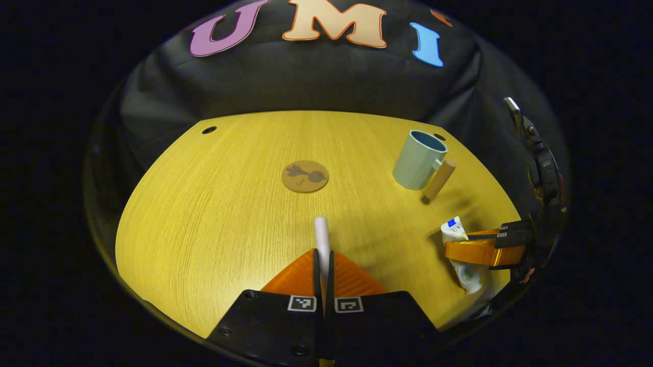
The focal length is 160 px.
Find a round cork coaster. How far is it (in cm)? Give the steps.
Pixel: (304, 175)
Opposite edges: (281, 176), (328, 176)
Span in pixels = 328 − 281 = 47 px
Actual span ≈ 7.4 cm
Depth = focal length × actual span / span in pixels = 160 × 7.4 / 47 = 25.2 cm
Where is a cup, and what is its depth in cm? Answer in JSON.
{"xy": [425, 151], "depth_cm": 18.8}
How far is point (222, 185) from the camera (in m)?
0.23
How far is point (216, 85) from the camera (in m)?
0.36
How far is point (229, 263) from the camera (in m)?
0.14
